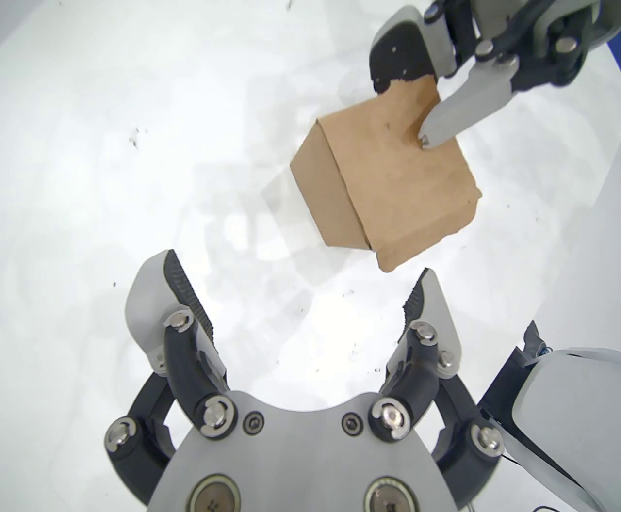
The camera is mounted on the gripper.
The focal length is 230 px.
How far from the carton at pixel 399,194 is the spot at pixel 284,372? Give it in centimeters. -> roughly 17.8cm
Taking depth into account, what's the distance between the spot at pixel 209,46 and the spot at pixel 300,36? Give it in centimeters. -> roughly 7.8cm
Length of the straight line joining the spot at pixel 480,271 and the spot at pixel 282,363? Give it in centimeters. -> roughly 24.1cm
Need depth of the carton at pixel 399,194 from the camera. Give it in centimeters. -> roughly 13.3cm
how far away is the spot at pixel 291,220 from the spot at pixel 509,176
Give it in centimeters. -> roughly 26.6cm
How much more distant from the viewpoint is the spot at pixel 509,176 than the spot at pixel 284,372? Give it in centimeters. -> roughly 4.5cm
